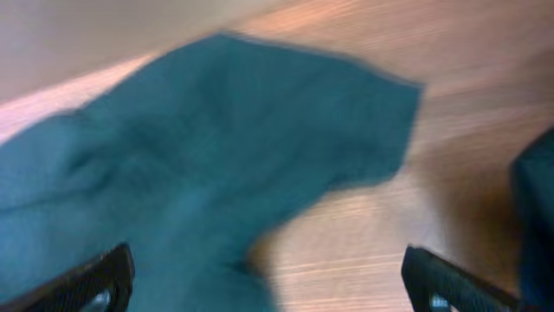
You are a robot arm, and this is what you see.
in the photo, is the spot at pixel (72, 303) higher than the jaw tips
No.
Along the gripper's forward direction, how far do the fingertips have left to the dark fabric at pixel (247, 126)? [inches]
Approx. 5.9 in.
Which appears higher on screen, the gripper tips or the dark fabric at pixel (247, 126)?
The dark fabric at pixel (247, 126).
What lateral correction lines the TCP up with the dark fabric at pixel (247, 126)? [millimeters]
Left 24 mm.
